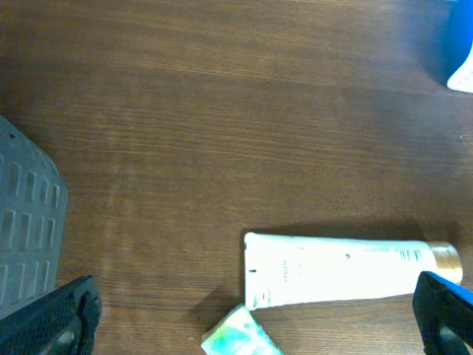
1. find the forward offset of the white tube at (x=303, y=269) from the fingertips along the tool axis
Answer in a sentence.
The fingertips would draw level with the white tube after a forward move of 0.177 m.
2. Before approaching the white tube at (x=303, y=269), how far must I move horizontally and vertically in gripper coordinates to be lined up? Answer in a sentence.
The in-plane displacement from the gripper axis to the white tube at (x=303, y=269) amounts to 0.043 m to the right and 0.151 m down.
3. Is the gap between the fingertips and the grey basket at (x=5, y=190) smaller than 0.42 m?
Yep
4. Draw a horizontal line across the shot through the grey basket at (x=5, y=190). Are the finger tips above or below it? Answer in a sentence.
In the shot, the finger tips are below the grey basket at (x=5, y=190).
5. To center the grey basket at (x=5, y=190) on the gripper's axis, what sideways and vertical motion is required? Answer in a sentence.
The alignment correction needed for the grey basket at (x=5, y=190) in the tool frame is 0.172 m to the left and 0.030 m down.
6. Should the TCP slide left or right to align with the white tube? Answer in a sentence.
The lateral correction needed for the white tube is to the right.
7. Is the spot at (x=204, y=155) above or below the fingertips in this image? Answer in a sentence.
The spot at (x=204, y=155) appears above the fingertips in the image.
